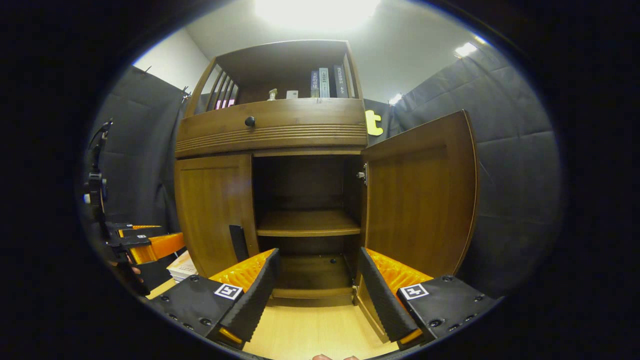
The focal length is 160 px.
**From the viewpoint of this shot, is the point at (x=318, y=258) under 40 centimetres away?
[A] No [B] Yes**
[A]

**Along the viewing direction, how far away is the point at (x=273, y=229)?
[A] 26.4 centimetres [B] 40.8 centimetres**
[B]

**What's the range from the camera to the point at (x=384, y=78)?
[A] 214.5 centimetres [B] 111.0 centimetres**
[B]

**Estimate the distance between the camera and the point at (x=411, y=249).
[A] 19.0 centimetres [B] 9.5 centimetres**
[A]

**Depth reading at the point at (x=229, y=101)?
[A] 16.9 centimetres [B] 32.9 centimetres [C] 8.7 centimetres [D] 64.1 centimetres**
[D]

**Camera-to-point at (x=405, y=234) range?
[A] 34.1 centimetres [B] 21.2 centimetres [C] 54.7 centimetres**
[B]

